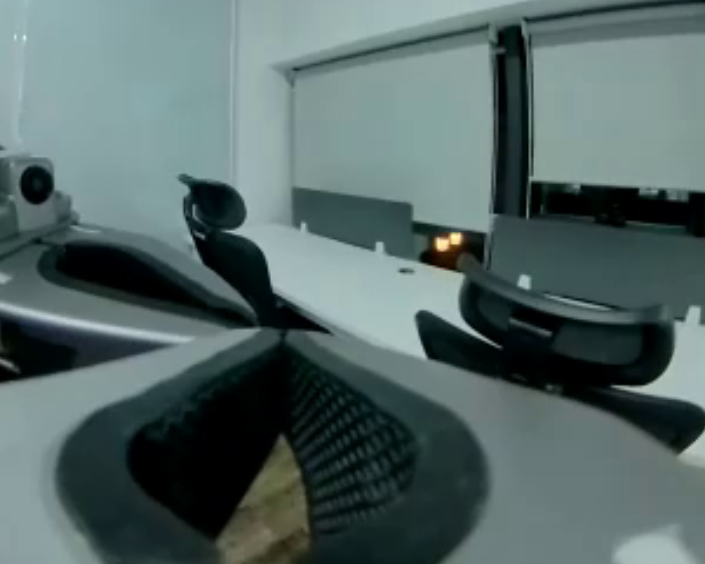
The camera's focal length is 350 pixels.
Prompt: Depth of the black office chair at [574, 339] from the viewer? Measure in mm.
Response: 453 mm.

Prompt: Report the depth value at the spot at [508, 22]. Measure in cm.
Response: 116.9 cm.

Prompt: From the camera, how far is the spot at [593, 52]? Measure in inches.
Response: 41.6 in.

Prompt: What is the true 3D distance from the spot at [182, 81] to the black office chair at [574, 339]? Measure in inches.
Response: 75.9 in.

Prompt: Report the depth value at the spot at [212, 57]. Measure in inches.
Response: 62.0 in.

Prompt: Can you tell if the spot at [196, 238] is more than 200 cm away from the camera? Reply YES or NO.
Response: NO.

